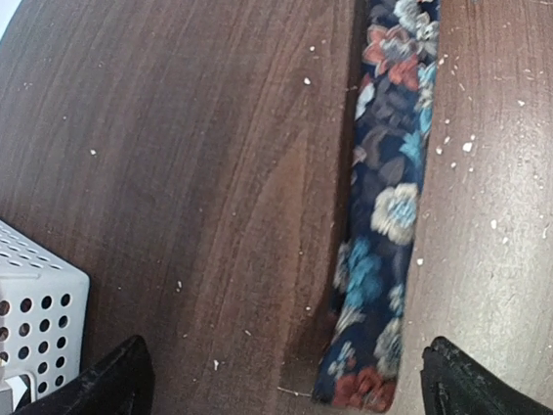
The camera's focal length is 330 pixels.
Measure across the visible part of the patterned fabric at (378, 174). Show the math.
Real size ≈ 3.3 cm
Opposite edges: (352, 171), (422, 180)
Size in pixels = √((422 - 352)² + (180 - 171)²) = 71 px
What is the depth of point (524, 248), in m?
0.130
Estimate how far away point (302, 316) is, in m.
0.151
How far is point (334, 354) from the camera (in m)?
0.136
